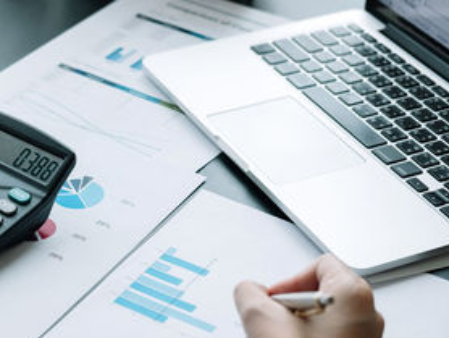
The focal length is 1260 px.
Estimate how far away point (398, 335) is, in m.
0.852
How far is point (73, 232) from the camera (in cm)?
93.1
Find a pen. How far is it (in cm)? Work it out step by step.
Pixel: (304, 301)
Edge pixels: (270, 296), (333, 301)
Size in pixels = √((333 − 270)² + (301 − 296)²) = 63 px
Physical size ≈ 4.1 cm
Depth = focal length × physical size / size in pixels = 1260 × 4.1 / 63 = 82.0 cm
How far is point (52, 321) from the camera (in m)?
0.859
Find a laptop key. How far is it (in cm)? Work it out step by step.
Pixel: (344, 117)
Edge pixels: (306, 89), (381, 144)
Size in pixels = √((381 − 306)² + (144 − 89)²) = 93 px
Physical size ≈ 7.4 cm
Depth = focal length × physical size / size in pixels = 1260 × 7.4 / 93 = 100.3 cm
